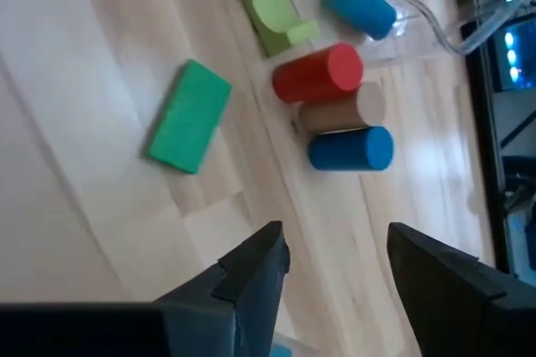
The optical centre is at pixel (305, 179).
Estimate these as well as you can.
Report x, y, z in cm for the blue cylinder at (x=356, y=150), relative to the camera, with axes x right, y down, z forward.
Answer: (3.1, -2.0, 21.9)
